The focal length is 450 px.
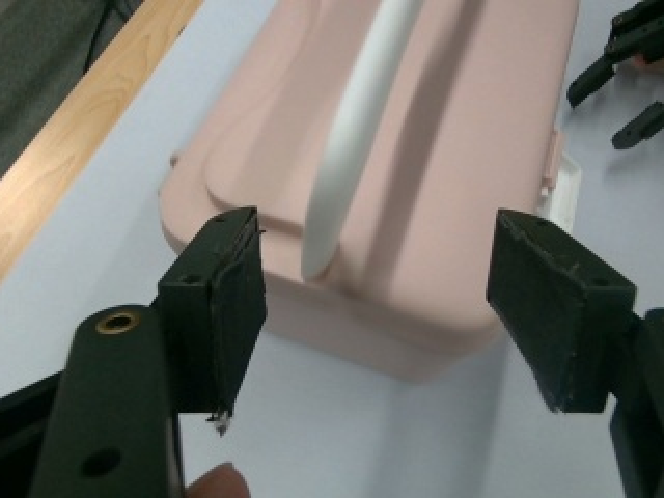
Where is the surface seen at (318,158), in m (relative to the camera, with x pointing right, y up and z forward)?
(-0.005, 0.037, 0.187)

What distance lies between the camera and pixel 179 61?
16.68 inches

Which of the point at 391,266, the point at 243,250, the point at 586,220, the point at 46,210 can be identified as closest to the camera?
the point at 243,250

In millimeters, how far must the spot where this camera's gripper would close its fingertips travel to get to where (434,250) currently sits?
69

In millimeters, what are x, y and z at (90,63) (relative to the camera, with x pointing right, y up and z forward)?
(-686, 528, 1297)

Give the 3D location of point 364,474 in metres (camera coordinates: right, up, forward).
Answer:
(0.020, -0.138, 0.275)

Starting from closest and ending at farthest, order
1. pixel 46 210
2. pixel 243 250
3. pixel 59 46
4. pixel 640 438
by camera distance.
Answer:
1. pixel 640 438
2. pixel 243 250
3. pixel 46 210
4. pixel 59 46

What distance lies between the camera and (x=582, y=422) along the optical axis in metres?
0.28

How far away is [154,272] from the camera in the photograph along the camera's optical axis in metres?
0.34

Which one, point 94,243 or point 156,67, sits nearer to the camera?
point 94,243

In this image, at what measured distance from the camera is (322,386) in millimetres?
297

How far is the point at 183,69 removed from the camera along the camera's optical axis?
0.42m

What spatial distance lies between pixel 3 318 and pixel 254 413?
197 mm

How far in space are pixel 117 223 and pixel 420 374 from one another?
0.838 feet

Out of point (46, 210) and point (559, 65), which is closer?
point (559, 65)

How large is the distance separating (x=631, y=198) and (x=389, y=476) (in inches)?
11.00

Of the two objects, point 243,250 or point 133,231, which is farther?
point 133,231

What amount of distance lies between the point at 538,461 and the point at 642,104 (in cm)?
31.6

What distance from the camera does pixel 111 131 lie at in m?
0.39

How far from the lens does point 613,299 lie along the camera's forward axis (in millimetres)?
72

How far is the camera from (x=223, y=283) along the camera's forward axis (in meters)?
0.08

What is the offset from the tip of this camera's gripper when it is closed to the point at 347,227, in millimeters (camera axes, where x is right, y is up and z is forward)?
(-3, 4, 66)

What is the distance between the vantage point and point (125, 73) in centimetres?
44.8

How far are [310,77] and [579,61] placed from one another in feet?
1.06

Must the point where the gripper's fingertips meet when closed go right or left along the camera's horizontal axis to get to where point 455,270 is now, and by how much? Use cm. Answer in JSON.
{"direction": "right", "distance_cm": 3.7}

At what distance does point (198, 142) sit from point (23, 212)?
10.59 inches

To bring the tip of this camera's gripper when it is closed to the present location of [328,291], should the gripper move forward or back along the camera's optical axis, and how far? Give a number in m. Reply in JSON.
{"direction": "forward", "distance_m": 0.062}
